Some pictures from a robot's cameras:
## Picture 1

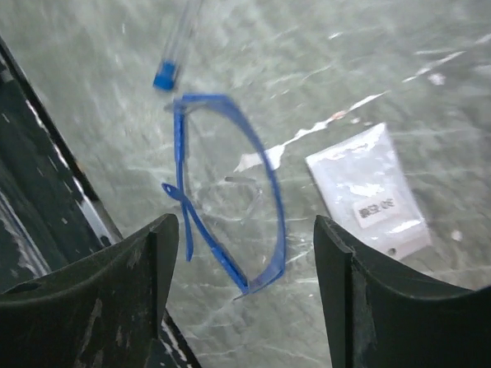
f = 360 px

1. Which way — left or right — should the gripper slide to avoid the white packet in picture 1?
left
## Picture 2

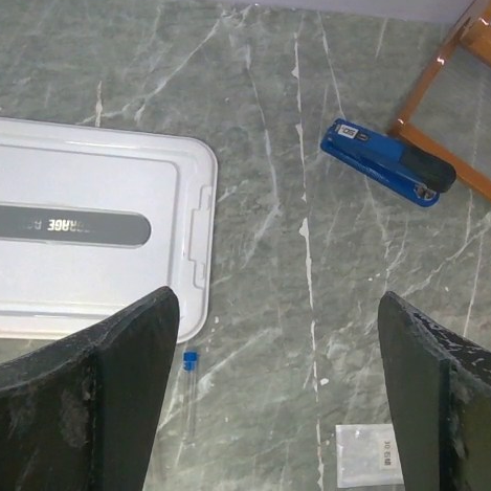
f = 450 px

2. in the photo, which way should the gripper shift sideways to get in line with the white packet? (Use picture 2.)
right
